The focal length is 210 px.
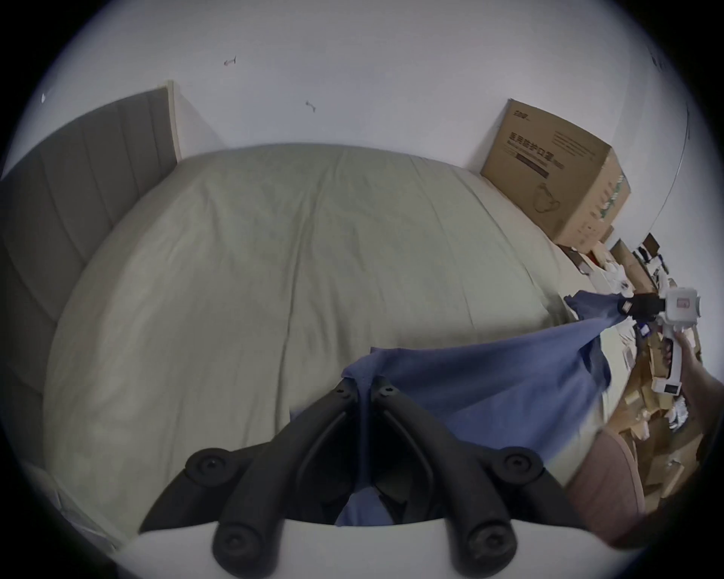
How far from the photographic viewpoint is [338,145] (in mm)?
757

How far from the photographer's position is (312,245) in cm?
32.4

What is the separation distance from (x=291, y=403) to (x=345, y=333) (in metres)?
0.098

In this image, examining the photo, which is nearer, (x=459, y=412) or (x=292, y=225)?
(x=459, y=412)

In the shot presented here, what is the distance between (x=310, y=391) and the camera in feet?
0.631

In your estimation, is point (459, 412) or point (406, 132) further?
point (406, 132)

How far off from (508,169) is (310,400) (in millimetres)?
1207

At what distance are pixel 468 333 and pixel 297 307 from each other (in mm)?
230

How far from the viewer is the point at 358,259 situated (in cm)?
32.2

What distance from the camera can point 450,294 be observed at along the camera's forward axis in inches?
12.23

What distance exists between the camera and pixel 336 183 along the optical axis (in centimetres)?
48.8

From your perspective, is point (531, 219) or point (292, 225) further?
point (531, 219)

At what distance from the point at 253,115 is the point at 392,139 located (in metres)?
0.612

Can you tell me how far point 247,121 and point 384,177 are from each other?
2.104ft

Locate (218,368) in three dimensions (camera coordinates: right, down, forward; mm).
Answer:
(-152, 82, 183)

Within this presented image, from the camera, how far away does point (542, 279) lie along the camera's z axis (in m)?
0.415

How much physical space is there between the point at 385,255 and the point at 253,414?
0.285 metres

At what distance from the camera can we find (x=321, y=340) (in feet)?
0.754

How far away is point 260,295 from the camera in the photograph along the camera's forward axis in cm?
25.1

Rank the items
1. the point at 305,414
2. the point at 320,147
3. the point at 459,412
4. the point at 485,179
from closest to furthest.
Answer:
the point at 305,414 → the point at 459,412 → the point at 320,147 → the point at 485,179

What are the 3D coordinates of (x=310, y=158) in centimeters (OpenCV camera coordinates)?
(-17.0, -43.2, 60.1)

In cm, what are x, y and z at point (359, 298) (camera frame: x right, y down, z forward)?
(-0.4, 1.0, 27.6)

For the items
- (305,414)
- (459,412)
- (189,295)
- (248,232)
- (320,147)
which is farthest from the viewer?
(320,147)
